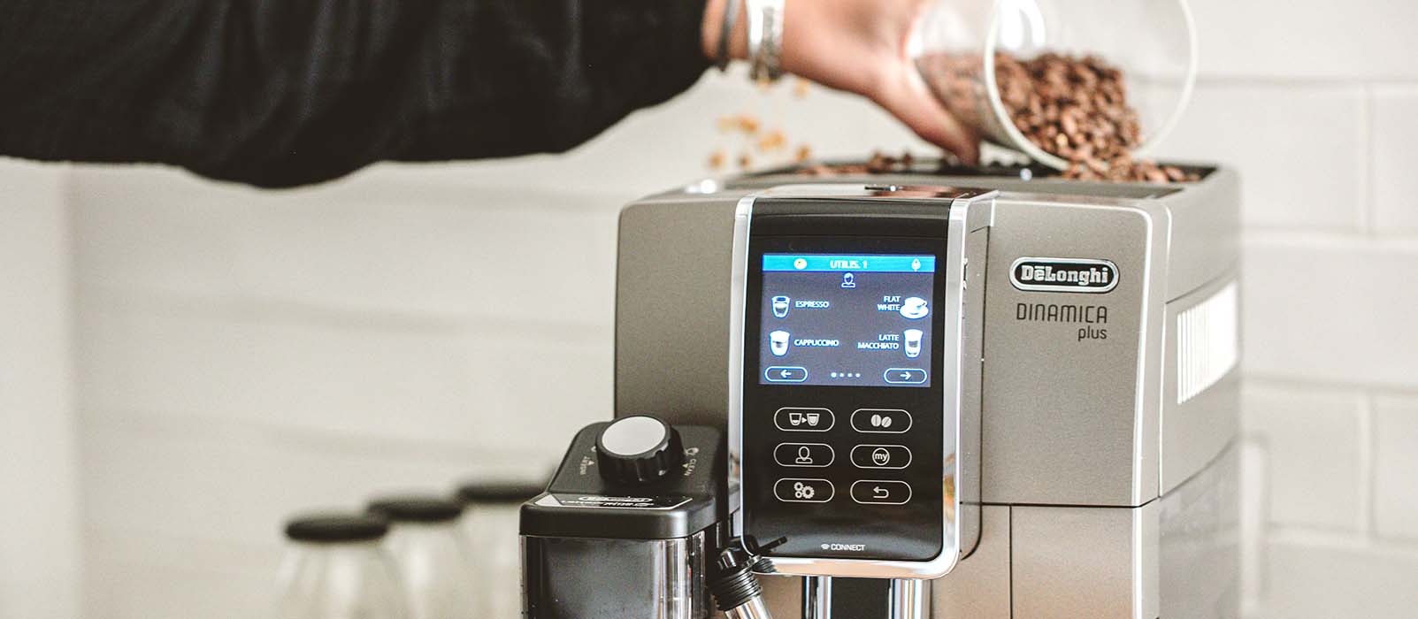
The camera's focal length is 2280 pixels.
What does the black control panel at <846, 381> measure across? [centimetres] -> 8.6 cm
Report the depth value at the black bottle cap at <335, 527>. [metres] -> 1.465 m
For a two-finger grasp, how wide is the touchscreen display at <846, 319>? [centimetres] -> 7.1 cm
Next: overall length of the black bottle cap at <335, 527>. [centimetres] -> 6.6 cm
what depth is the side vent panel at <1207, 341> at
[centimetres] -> 104.7 cm
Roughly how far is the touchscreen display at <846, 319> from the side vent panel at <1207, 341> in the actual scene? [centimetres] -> 19.6 cm
